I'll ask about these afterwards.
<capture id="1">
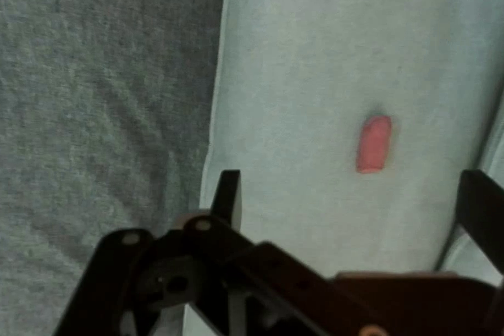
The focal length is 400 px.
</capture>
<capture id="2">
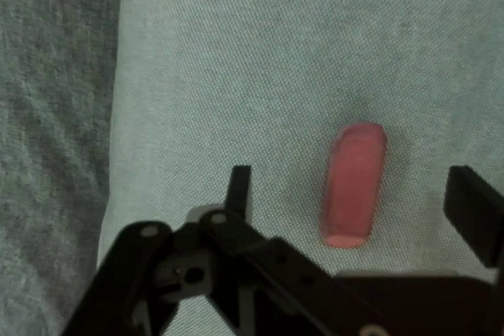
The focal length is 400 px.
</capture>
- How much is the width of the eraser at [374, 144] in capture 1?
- Best guess: 2.9 cm.
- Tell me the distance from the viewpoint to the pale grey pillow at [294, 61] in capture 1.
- I'd say 33.2 cm.
